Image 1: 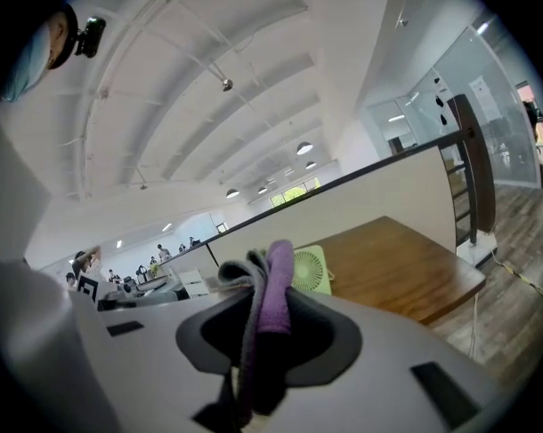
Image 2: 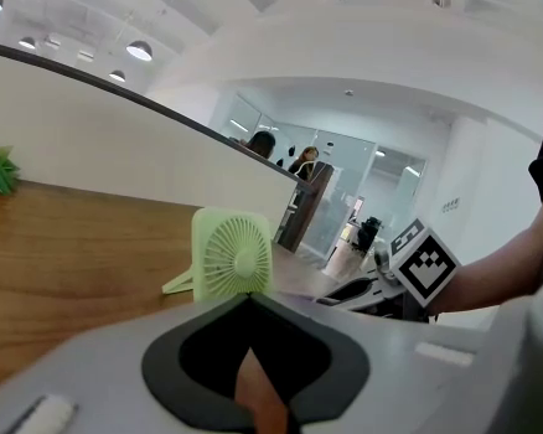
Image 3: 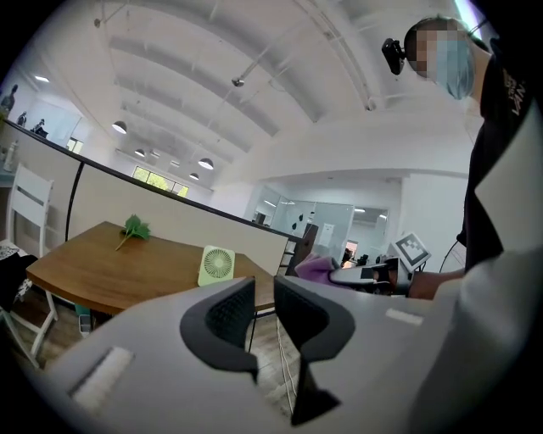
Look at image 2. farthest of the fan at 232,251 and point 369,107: point 369,107
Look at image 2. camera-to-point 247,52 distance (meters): 2.353
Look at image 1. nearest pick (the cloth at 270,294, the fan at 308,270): cloth
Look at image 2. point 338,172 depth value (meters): 3.610
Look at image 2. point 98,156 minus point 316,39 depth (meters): -1.422
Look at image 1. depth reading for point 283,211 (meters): 0.789
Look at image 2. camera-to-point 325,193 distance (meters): 3.742
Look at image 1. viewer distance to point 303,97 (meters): 3.114
